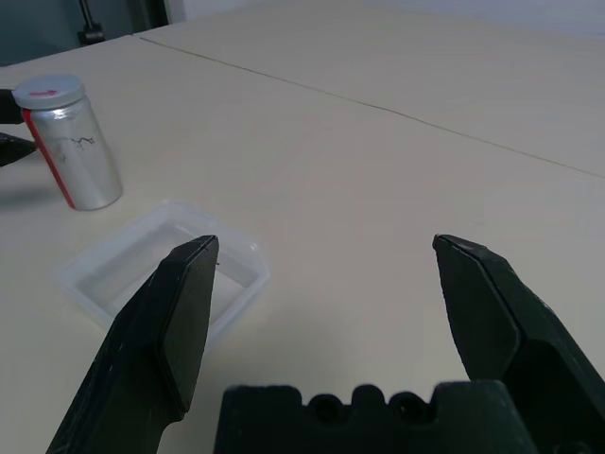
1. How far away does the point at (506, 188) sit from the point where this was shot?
Approximately 384 mm
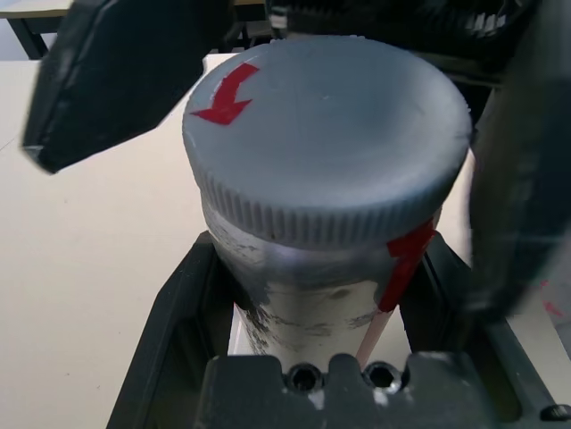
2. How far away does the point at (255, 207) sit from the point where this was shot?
Approximately 64 mm
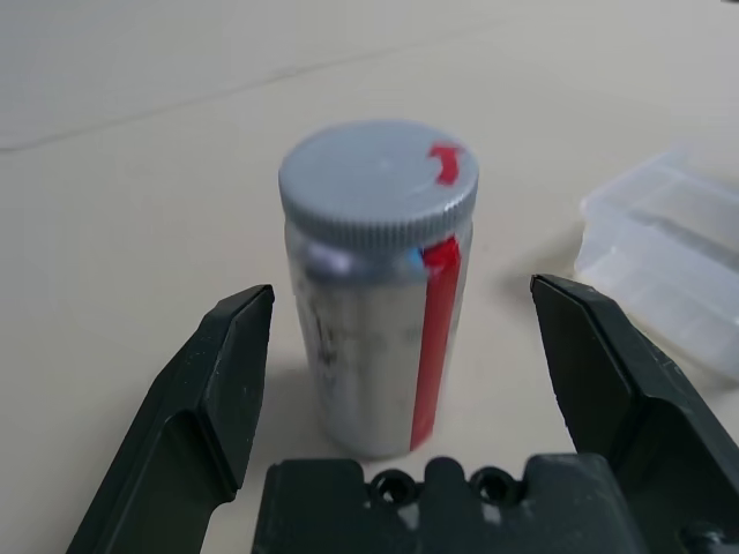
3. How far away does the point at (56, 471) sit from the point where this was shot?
Approximately 169 mm
